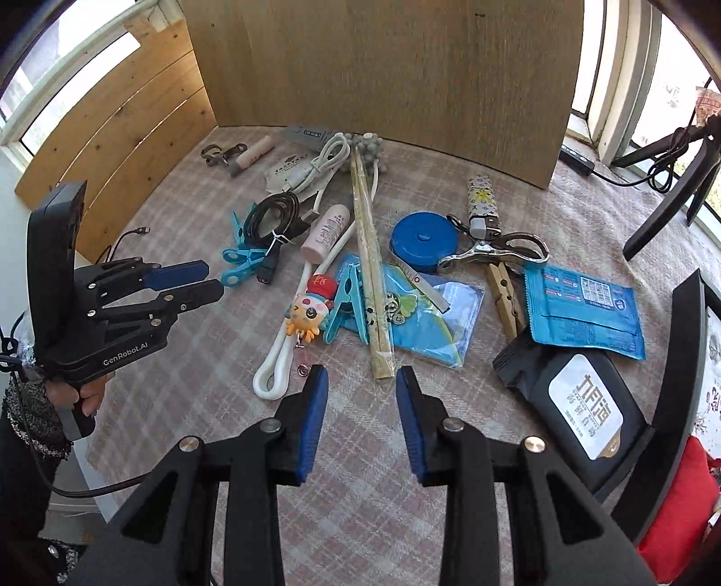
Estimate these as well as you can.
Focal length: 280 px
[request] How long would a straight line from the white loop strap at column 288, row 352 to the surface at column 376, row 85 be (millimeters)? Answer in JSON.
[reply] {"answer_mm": 263}
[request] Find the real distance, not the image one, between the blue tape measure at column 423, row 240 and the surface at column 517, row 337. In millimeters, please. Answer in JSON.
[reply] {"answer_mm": 93}
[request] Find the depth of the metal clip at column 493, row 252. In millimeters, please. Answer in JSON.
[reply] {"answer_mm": 175}
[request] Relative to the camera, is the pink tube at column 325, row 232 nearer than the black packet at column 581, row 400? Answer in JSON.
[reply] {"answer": false}
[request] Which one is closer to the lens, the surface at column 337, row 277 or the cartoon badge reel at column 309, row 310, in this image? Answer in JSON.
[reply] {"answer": "cartoon badge reel at column 309, row 310"}
